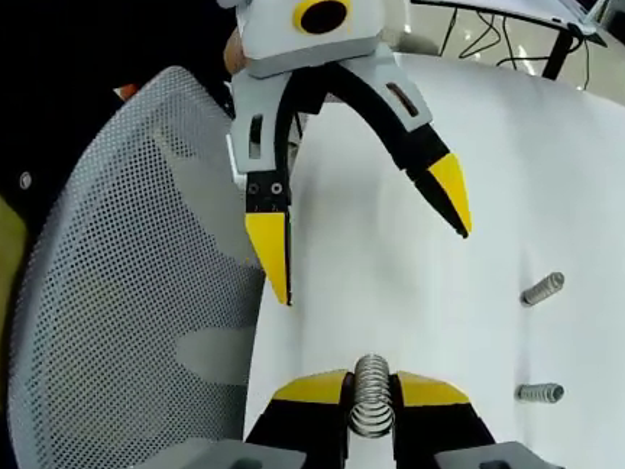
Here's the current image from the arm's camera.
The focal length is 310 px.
> Need depth of the point at (371, 31) from the camera. Tell me briefly.
The point at (371, 31) is at a depth of 13.7 cm.
> Need depth of the point at (226, 317) from the camera. Tell me briefly.
The point at (226, 317) is at a depth of 28.3 cm.
> Need depth of the point at (479, 340) from the camera. Tell me briefly.
The point at (479, 340) is at a depth of 22.0 cm.
> Need depth of the point at (249, 274) from the camera. Tell me briefly.
The point at (249, 274) is at a depth of 30.8 cm.
> Need depth of the point at (450, 217) from the camera. Tell me briefly.
The point at (450, 217) is at a depth of 16.7 cm.
